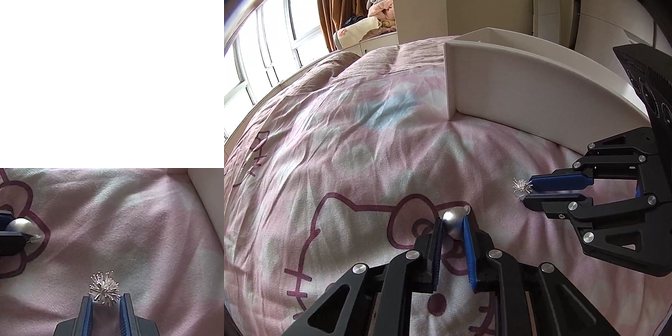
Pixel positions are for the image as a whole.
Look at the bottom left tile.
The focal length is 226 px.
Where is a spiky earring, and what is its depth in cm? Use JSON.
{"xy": [104, 286], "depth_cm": 12.8}
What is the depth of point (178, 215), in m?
0.15
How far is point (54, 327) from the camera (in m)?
0.12
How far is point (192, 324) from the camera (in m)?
0.12
